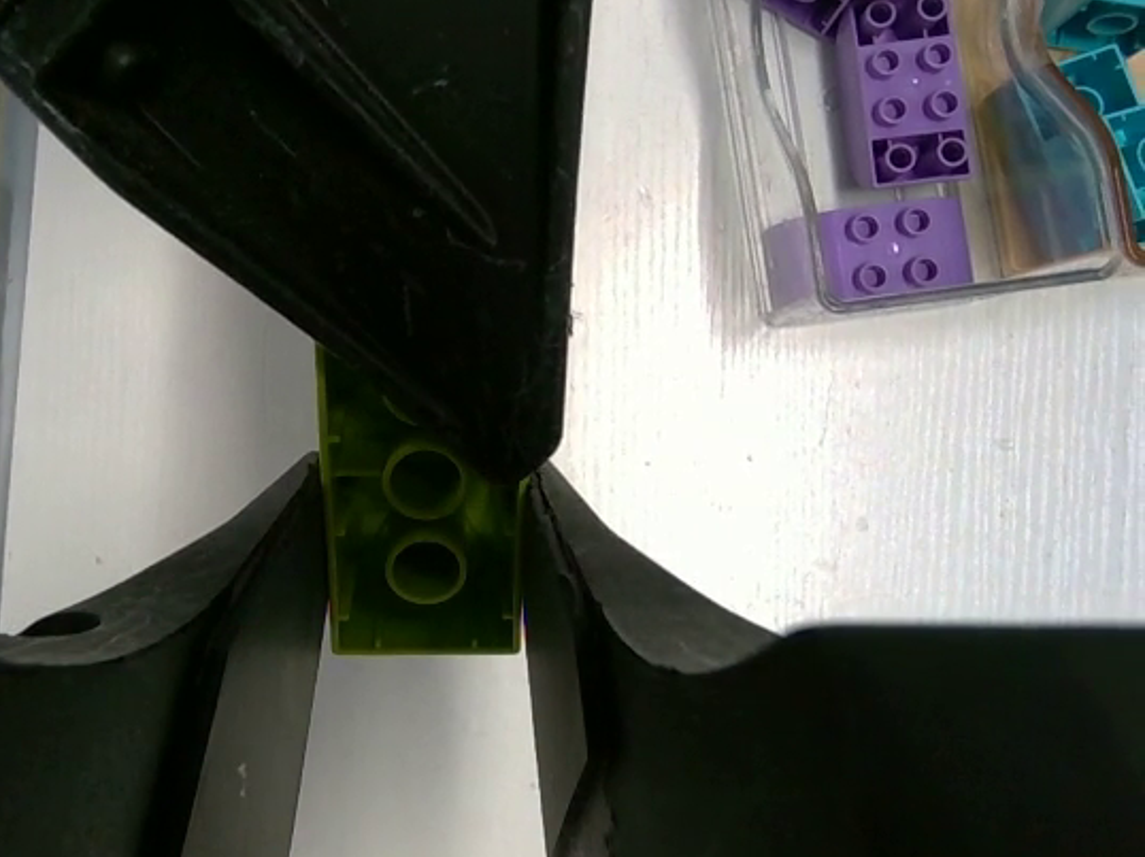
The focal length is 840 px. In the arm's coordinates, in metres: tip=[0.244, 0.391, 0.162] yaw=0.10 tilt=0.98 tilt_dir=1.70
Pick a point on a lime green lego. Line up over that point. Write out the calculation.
Lime green lego: at (424, 534)
Spot straight below the gripper: (429, 475)
Offset right in the image ≈ 0.001 m
Offset up in the image ≈ -0.009 m
Image right, in the arm's axes = (cos(yaw), sin(yaw)) = (cos(0.10), sin(0.10)) = (0.995, 0.100)
Image up, in the arm's axes = (-sin(yaw), cos(yaw)) = (-0.100, 0.995)
Move = offset right × image right + offset up × image up = 0.001 × (0.995, 0.100) + (-0.009) × (-0.100, 0.995) = (0.002, -0.009) m
Goal = tip + move = (0.244, 0.391) + (0.002, -0.009) = (0.246, 0.382) m
Distance to move = √(0.002² + (-0.009)²) = 0.009 m
Lined up before moving (within 0.02 m)? 0.009 < 0.02, so yes
